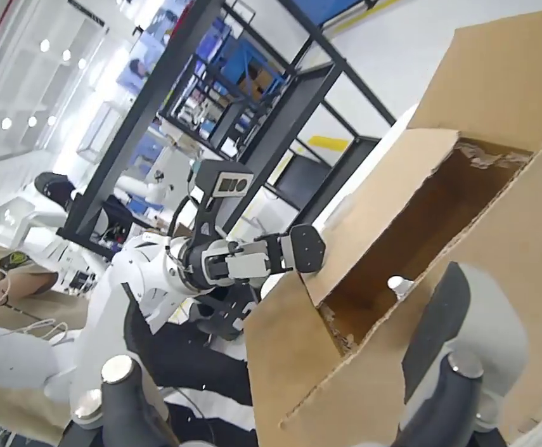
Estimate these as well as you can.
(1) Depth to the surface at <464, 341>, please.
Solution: 0.2 ft
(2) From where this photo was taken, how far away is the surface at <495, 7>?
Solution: 5.5 ft
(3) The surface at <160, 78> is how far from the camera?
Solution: 2.5 ft
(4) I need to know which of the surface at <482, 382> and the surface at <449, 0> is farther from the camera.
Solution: the surface at <449, 0>
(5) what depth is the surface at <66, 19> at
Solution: 14.8 ft
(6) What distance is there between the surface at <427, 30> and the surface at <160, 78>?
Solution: 7.3 ft
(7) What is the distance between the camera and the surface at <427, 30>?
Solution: 7.1 ft
